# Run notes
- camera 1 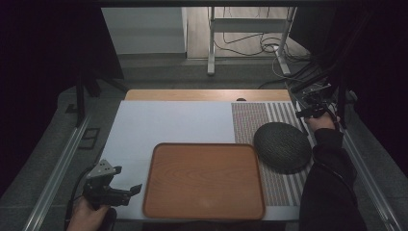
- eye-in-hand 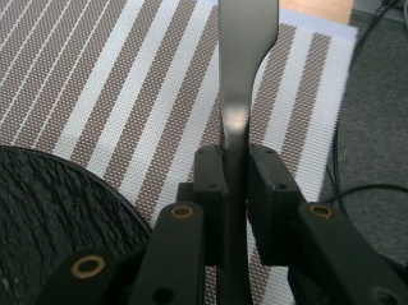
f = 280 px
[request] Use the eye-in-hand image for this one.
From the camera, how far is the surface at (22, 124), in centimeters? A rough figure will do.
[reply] Somewhere near 17 centimeters.
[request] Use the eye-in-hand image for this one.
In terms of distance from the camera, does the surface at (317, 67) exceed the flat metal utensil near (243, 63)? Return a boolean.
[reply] True
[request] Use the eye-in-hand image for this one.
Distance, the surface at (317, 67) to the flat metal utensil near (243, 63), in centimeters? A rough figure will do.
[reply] Best guess: 10 centimeters.
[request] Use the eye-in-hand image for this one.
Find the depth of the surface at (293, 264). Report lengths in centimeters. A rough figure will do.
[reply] I'd estimate 7 centimeters.
